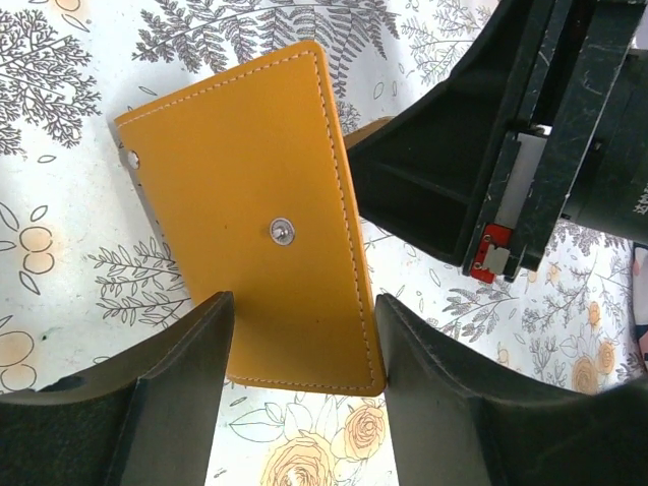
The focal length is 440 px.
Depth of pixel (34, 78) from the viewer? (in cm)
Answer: It's about 15 cm away.
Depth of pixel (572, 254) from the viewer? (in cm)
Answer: It's about 35 cm away.
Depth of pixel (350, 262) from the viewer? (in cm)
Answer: It's about 13 cm away.
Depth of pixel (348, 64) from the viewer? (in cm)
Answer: It's about 23 cm away.
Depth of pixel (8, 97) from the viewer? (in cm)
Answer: It's about 14 cm away.
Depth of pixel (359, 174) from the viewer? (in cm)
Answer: It's about 19 cm away.
